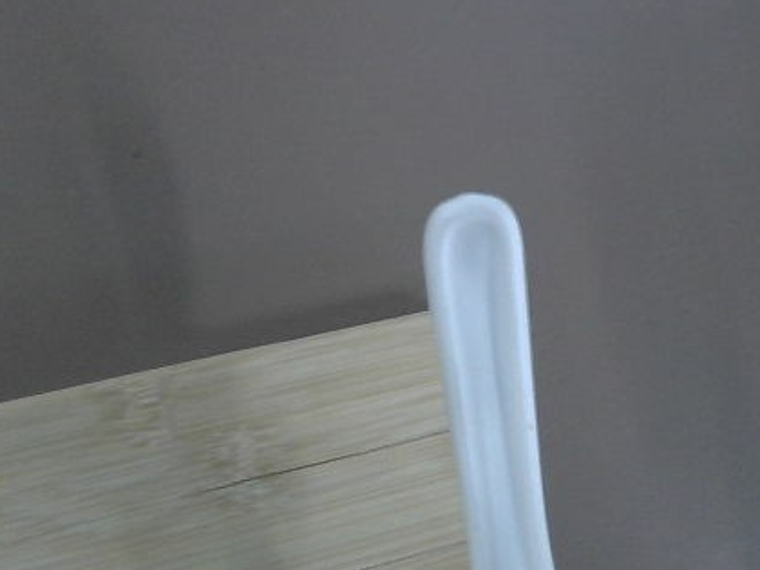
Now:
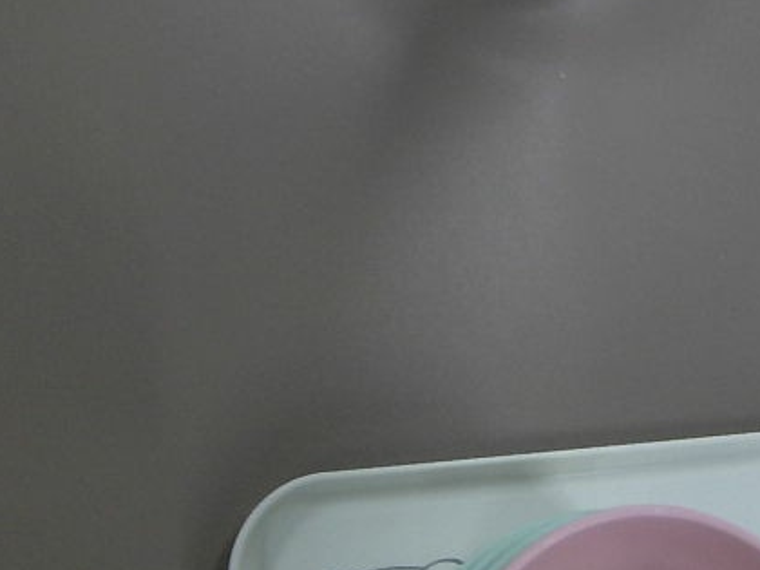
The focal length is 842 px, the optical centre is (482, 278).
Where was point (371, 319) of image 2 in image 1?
out of view
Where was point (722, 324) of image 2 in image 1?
out of view
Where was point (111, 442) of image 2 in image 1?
out of view
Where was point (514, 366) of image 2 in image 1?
out of view
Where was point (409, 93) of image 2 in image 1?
out of view
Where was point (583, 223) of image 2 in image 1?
out of view
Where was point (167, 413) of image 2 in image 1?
out of view
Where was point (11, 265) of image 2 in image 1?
out of view
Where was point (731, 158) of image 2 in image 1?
out of view
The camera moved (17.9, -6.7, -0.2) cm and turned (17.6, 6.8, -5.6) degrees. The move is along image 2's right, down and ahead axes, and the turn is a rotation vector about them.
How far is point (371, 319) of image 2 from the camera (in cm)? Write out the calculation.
Same point in image 1: out of view, so can't triangulate
Depth ≈ 35.0 cm
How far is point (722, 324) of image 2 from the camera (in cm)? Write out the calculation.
Same point in image 1: out of view, so can't triangulate
Depth ≈ 41.0 cm
